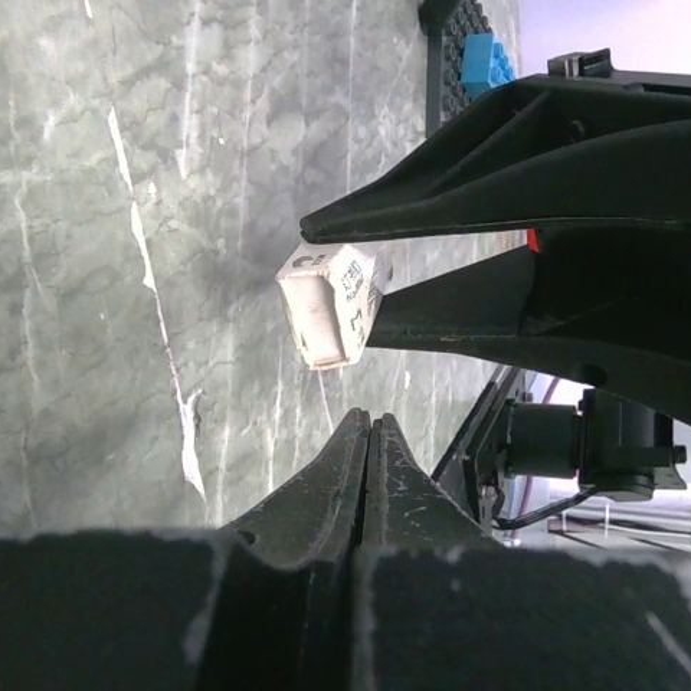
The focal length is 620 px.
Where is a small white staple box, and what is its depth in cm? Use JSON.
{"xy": [334, 277], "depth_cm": 16.2}
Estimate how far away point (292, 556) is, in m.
0.068
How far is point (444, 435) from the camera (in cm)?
41.4
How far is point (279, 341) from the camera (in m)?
0.229
